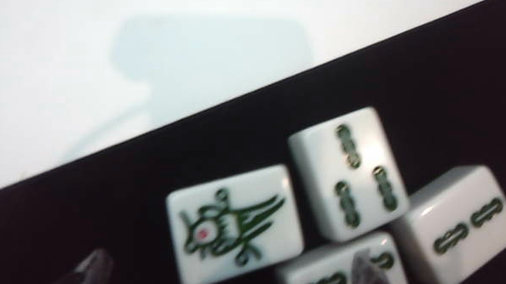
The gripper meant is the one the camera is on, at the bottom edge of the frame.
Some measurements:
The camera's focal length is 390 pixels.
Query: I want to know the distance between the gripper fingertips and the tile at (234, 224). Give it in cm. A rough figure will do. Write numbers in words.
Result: four centimetres
